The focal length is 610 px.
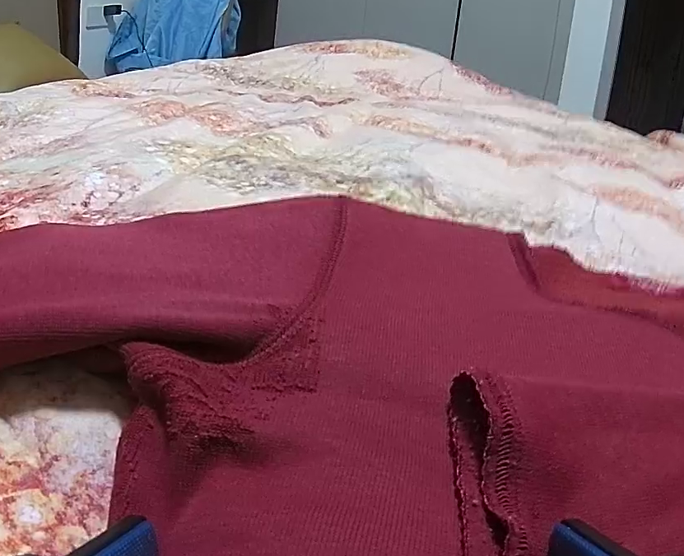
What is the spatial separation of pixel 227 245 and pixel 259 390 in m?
0.103

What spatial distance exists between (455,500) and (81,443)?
0.104 metres

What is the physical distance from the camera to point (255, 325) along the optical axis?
0.664 ft

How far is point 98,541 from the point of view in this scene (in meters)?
0.105

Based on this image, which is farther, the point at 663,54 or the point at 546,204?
the point at 663,54

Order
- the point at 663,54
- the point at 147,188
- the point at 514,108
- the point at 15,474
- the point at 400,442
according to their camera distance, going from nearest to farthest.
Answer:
the point at 15,474 < the point at 400,442 < the point at 147,188 < the point at 514,108 < the point at 663,54

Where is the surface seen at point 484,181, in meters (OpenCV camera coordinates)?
(0.122, -0.086, 0.516)

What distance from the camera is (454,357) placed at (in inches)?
8.17

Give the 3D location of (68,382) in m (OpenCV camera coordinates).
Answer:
(-0.087, 0.031, 0.179)

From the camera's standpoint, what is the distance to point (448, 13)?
8.205 feet

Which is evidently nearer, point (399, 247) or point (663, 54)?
point (399, 247)

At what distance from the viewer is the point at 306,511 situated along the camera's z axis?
137 mm

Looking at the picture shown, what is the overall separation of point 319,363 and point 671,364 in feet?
0.477

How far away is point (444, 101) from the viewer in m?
1.180

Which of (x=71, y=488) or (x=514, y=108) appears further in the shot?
(x=514, y=108)

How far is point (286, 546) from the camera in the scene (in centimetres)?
12.6

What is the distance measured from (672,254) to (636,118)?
3.919 metres

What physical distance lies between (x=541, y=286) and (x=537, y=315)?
0.151ft

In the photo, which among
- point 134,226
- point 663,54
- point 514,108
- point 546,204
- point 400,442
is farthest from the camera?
point 663,54

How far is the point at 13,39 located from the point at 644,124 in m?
3.745

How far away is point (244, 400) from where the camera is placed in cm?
17.2

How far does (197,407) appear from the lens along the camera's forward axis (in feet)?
0.541

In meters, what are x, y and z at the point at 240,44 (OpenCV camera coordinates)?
(-0.495, -1.169, 2.849)
